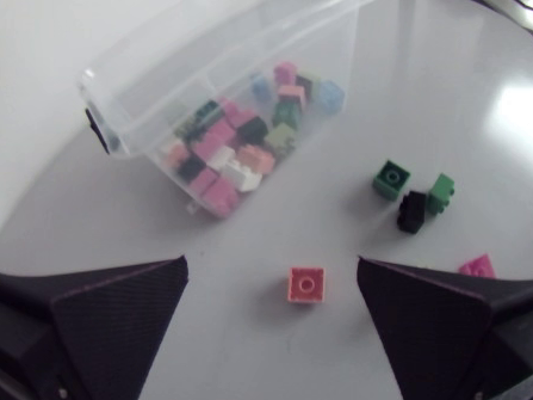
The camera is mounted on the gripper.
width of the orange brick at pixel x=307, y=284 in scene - 3.2 centimeters.
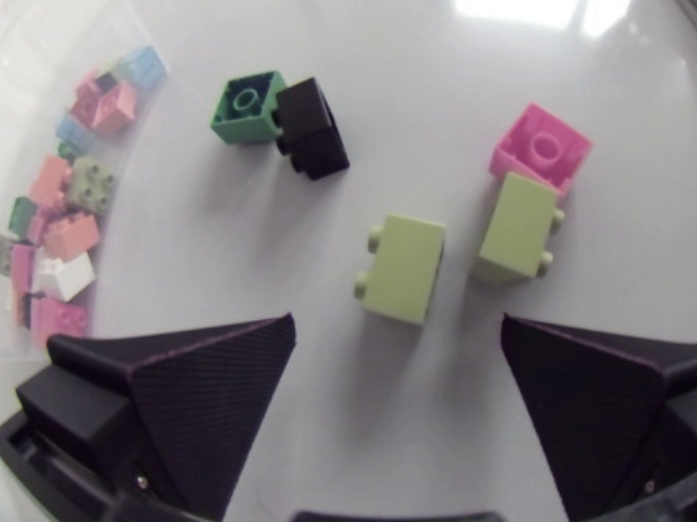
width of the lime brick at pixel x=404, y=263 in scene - 2.0 centimeters.
